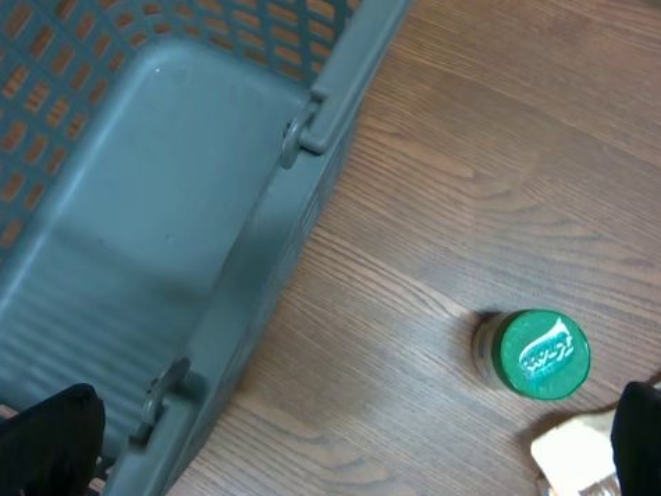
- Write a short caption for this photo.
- Plastic basket and jar on a wooden surface
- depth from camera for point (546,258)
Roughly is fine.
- 42 cm
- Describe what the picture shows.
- An empty grey-blue plastic basket sits on a brown wood-grain surface beside a small jar with a green lid, with a partly visible pale package at the lower right and dark gripper tips at the lower edges.
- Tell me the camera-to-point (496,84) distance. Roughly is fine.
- 45 cm
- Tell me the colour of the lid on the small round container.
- The lid is green.
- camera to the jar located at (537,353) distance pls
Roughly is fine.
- 32 cm
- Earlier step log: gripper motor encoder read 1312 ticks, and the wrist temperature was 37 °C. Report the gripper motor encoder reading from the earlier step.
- The gripper motor encoder read 1312 ticks.
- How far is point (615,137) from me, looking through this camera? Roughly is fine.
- 43 cm
